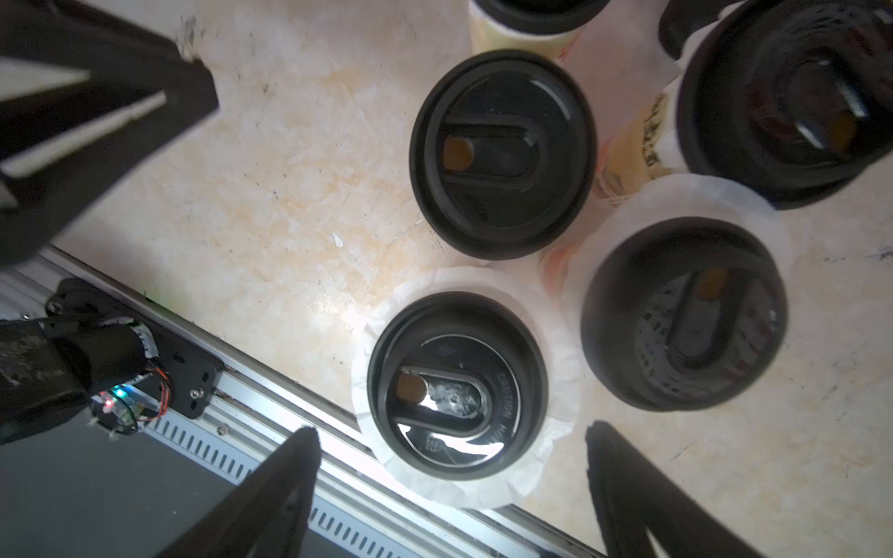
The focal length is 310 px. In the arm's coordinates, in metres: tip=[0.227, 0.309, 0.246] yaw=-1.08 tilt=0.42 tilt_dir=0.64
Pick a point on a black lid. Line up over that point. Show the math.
Black lid: pixel (458, 386)
Spot straight below the gripper: (458, 386)
Gap right in the image ≈ 0.001 m
Gap up in the image ≈ 0.000 m
Image right, in the arm's axes = (cos(yaw), sin(yaw)) = (cos(-1.08), sin(-1.08)) = (0.471, -0.882)
Image up, in the arm's axes = (-sin(yaw), cos(yaw)) = (0.882, 0.471)
Move = gap right × image right + gap up × image up = 0.001 × (0.471, -0.882) + 0.000 × (0.882, 0.471) = (0.000, -0.001) m
Target = tip + move = (0.227, 0.309) + (0.000, -0.001) = (0.227, 0.308) m
Distance to move = √(0.000² + (-0.001)²) = 0.001 m
Already lined up (within 0.02 m)? 0.001 < 0.02, so yes
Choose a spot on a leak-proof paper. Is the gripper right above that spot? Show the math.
Leak-proof paper: pixel (425, 488)
Spot straight below the gripper: (458, 386)
Gap right in the image ≈ -0.017 m
Gap up in the image ≈ -0.058 m
Image right, in the arm's axes = (cos(yaw), sin(yaw)) = (cos(-1.08), sin(-1.08)) = (0.471, -0.882)
Image up, in the arm's axes = (-sin(yaw), cos(yaw)) = (0.882, 0.471)
Move = gap right × image right + gap up × image up = -0.017 × (0.471, -0.882) + (-0.058) × (0.882, 0.471) = (-0.059, -0.012) m
Target = tip + move = (0.227, 0.309) + (-0.059, -0.012) = (0.168, 0.297) m
Distance to move = √((-0.059)² + (-0.012)²) = 0.060 m
Lined up (within 0.02 m)? 0.060 ≥ 0.02, so no
